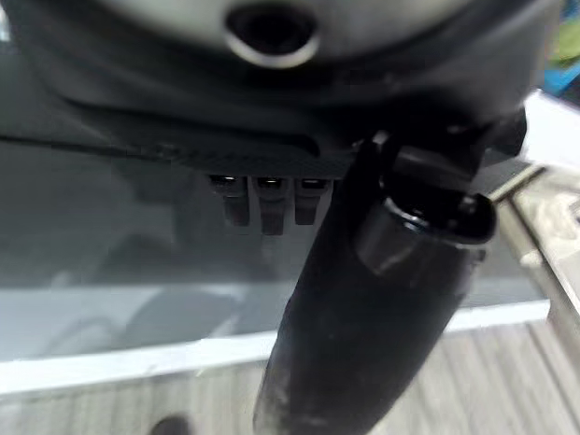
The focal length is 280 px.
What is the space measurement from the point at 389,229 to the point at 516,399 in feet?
3.409

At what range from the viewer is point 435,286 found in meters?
0.059

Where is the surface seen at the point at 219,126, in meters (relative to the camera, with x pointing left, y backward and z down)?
(0.016, -0.065, -0.020)

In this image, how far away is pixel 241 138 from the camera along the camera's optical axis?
0.067m

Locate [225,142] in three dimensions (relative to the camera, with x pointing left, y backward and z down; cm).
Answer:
(1.5, -6.8, -1.8)

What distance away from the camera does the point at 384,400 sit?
0.076 metres

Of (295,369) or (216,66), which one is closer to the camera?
(216,66)

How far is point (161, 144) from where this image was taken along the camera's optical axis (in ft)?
0.225

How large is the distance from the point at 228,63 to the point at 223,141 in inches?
0.73

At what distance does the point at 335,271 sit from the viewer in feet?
0.226

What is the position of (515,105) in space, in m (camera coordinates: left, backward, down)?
(-0.047, -0.057, -0.023)

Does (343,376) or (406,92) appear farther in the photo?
(343,376)

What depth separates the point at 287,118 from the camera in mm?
62

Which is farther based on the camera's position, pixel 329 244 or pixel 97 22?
pixel 329 244

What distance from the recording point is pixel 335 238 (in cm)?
6.9

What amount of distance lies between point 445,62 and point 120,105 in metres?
0.063

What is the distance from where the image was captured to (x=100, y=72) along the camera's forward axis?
0.054 meters

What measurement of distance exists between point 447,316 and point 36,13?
0.096 metres

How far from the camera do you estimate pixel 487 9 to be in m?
0.043

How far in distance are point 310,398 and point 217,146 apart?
76mm
